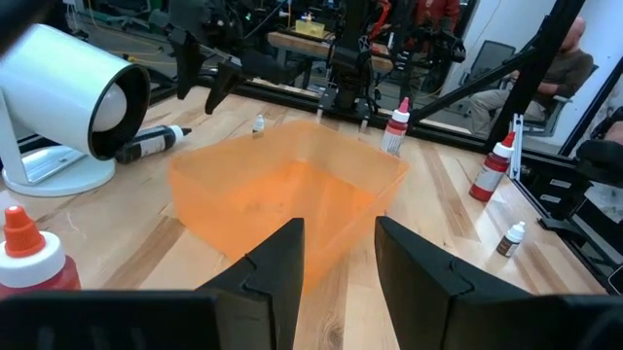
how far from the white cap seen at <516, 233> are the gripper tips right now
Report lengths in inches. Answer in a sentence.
Distance from the claw tips to the white cap seen at <516, 233> is estimated at 15.1 inches.

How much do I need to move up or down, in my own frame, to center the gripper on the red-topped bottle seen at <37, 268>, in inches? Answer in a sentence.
From the hand camera's perspective, the red-topped bottle seen at <37, 268> is offset from the gripper centerline by 1.6 inches down.

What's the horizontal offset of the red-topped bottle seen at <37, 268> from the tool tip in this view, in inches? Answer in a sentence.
Measured left/right from the fingertips, the red-topped bottle seen at <37, 268> sits 5.8 inches left.

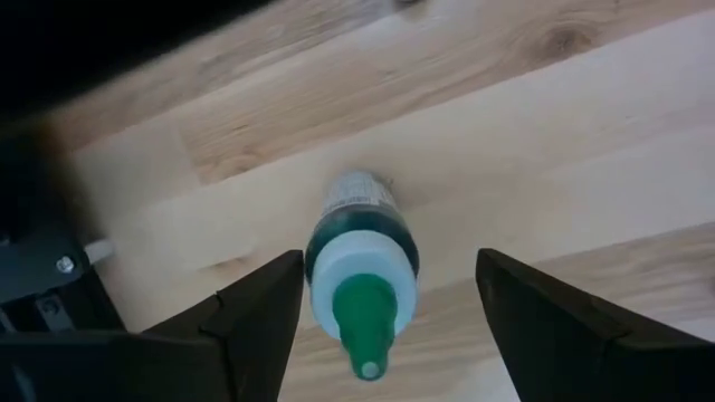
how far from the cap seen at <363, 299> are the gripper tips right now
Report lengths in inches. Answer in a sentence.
Distance from the claw tips to the cap seen at <363, 299> is estimated at 0.8 inches.

